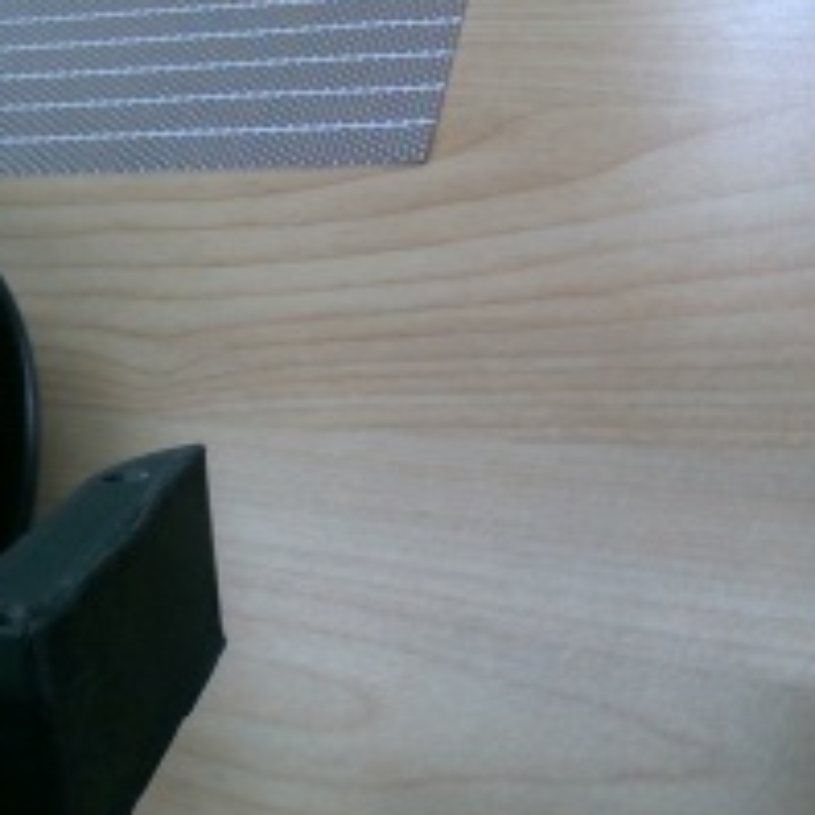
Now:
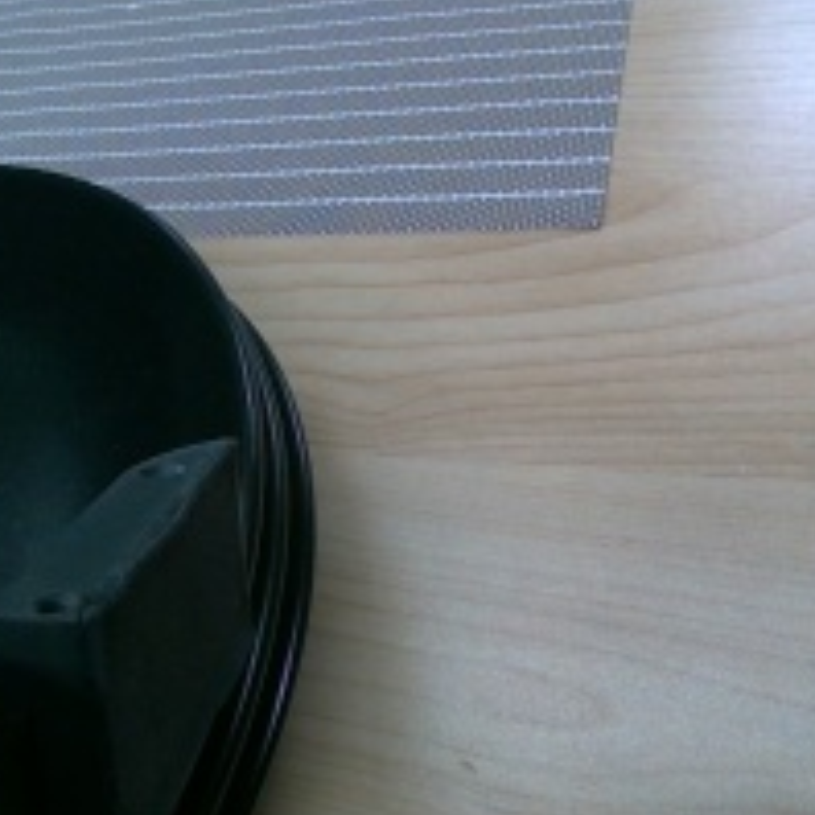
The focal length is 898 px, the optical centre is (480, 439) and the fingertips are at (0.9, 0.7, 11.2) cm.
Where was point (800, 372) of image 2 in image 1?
[625, 323]
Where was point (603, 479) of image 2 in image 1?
[398, 445]
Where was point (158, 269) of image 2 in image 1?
out of view
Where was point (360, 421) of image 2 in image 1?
[144, 382]
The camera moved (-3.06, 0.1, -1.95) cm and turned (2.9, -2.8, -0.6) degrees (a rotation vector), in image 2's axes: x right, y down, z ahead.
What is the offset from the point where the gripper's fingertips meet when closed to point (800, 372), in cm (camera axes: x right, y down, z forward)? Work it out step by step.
Match in image 1: (625, 323)
Lens distortion: small
With the camera's turn undone = (625, 323) rotated by (-2.9, 2.8, 0.6) degrees = (671, 370)
Parallax in x = 671 - 800 = -129 px
Pixels from centre = 671 - 480 = 191 px
Depth = (focal length * move right - pixels from centre * move ahead) / parallax = (898 * (-3.06) - 191 * (-1.95)) / (-129) = (-2747.88 - (-372.45)) / (-129) = -2375.43 / (-129) = 18.4 cm
Right of the camera = (x - centre x) * depth / focal length = (800 - 480) * 18.4 / 898 = 6.6 cm
Down from the camera = (y - centre y) * depth / focal length = (372 - 439) * 18.4 / 898 = -1.4 cm
From the fingertips = (right, down, depth) - fingertips = (6.6, -1.4, 18.4) - (0.9, 0.7, 11.2) = (5.7, -2.1, 7.2) cm
Between the fingers? no
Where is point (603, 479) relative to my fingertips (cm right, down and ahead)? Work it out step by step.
Match in image 1: (398, 445)
Lens distortion: small
With the camera's turn undone = (398, 445) rotated by (-2.9, 2.8, 0.6) degrees = (442, 490)
Parallax in x = 442 - 603 = -161 px
Pixels from centre = 442 - 480 = -38 px
Depth = (focal length * move right - pixels from centre * move ahead) / parallax = (898 * (-3.06) - (-38) * (-1.95)) / (-161) = (-2747.88 - 74.1) / (-161) = -2821.98 / (-161) = 17.5 cm
Right of the camera = (x - centre x) * depth / focal length = (603 - 480) * 17.5 / 898 = 2.4 cm
Down from the camera = (y - centre y) * depth / focal length = (479 - 439) * 17.5 / 898 = 0.8 cm
From the fingertips = (right, down, depth) - fingertips = (2.4, 0.8, 17.5) - (0.9, 0.7, 11.2) = (1.5, 0.1, 6.3) cm
Between the fingers? no
